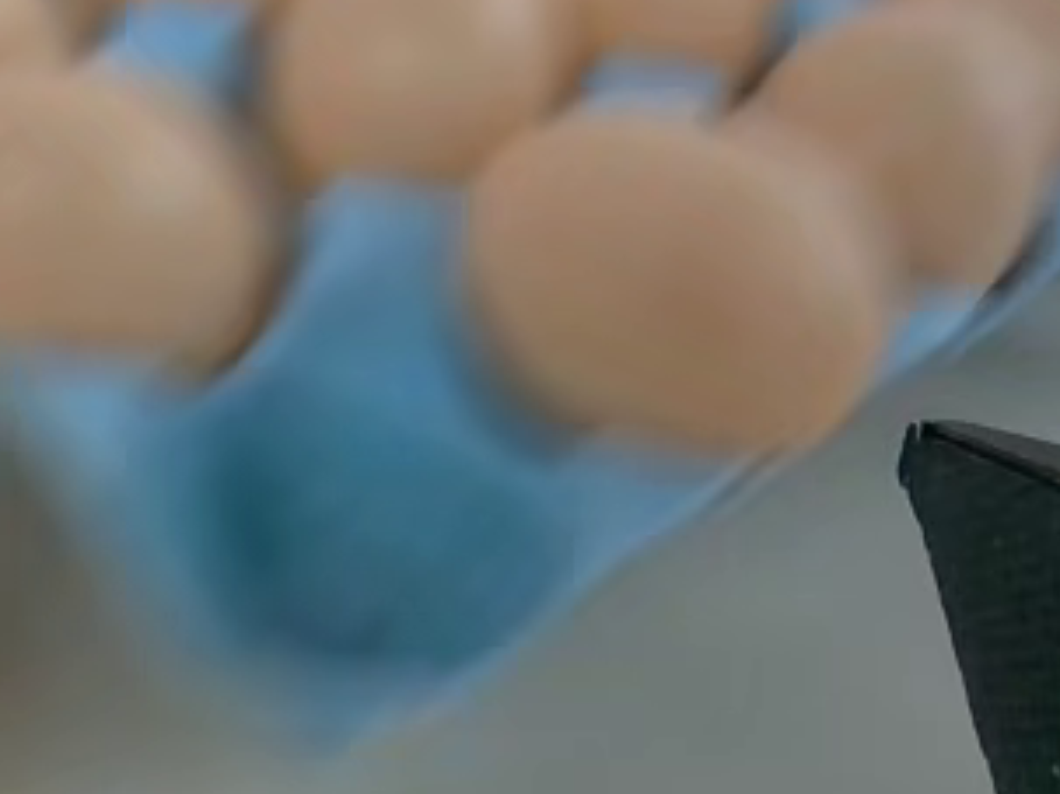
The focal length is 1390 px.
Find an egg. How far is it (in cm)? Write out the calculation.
Location: (673, 278)
Edge pixels: (464, 246), (888, 320)
Apparent size = sqrt((888 - 464)**2 + (320 - 246)**2) = 430 px
Actual size ~ 4.6 cm
Depth = focal length * actual size / apparent size = 1390 * 4.6 / 430 = 14.9 cm
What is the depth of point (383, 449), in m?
0.15
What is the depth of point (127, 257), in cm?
15.3
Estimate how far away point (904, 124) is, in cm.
17.8
